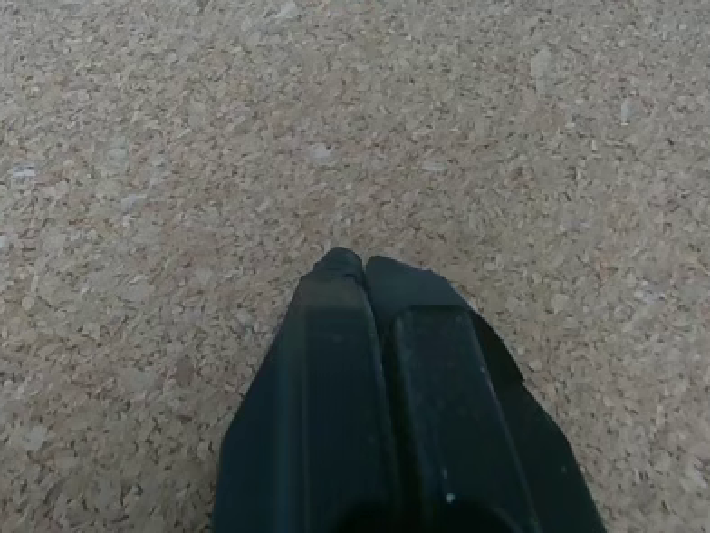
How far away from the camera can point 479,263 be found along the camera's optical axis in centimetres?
11.3

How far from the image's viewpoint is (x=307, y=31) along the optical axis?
0.449 feet

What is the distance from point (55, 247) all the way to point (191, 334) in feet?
0.09

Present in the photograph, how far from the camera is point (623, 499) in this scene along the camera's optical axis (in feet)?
0.32

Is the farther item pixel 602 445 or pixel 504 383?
pixel 602 445

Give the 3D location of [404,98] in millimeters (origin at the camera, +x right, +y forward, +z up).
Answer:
(9, 130, 31)

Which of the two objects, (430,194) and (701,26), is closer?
(430,194)

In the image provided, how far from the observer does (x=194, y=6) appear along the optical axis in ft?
0.45

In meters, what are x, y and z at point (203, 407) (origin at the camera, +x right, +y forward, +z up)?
(-0.021, 0.099, -0.020)

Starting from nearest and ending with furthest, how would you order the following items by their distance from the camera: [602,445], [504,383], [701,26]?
[504,383] < [602,445] < [701,26]

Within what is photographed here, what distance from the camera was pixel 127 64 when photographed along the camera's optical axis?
12.9cm

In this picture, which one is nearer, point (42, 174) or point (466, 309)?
point (466, 309)

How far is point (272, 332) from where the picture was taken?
10.5cm

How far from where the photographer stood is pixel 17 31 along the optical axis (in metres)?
0.13

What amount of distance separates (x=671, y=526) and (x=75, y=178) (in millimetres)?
102

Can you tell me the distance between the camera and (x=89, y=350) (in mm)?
102

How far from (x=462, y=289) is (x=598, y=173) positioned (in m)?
0.03

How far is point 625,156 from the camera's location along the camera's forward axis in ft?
0.41

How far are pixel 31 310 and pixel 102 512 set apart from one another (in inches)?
1.27

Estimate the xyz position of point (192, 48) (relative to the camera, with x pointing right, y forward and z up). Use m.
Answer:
(-0.031, 0.133, 0.042)

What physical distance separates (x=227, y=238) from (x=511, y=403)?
0.190 feet

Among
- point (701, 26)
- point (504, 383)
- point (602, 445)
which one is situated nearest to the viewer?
point (504, 383)
